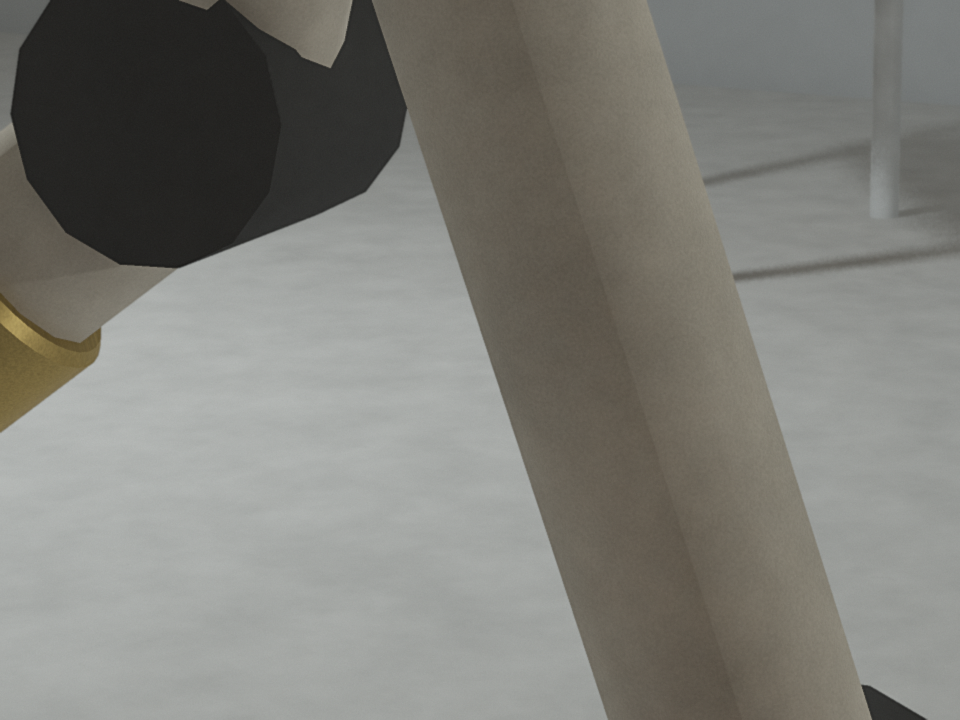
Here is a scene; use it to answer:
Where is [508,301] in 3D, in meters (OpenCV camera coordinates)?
(0.006, -0.013, 0.465)

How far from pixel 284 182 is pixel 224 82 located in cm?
2.8

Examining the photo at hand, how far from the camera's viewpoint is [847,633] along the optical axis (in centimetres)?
104.2

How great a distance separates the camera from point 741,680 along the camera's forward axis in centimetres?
46.6

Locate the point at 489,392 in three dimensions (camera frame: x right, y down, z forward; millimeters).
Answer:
(7, 23, 1511)

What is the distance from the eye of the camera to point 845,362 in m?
1.58

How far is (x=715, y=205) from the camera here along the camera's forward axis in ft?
7.41

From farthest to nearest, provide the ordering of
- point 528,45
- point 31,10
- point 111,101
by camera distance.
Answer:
point 31,10 → point 111,101 → point 528,45

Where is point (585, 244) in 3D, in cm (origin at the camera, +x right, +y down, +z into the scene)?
(2.2, -2.4, 45.5)

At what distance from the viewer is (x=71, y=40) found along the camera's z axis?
53.5 cm

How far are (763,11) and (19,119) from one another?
2.79 metres

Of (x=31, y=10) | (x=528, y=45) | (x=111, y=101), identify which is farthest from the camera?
(x=31, y=10)

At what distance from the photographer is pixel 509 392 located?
1.564 feet

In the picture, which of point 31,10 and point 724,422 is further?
point 31,10

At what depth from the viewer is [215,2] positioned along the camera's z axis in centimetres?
51.9

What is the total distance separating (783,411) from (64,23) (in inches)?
38.08

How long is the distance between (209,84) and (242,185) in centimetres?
2.5

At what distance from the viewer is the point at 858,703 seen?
1.590 ft

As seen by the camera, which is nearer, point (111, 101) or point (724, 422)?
point (724, 422)

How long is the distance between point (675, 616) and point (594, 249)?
0.265 feet

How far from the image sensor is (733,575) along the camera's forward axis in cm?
46.5

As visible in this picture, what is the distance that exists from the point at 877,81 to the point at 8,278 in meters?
1.68
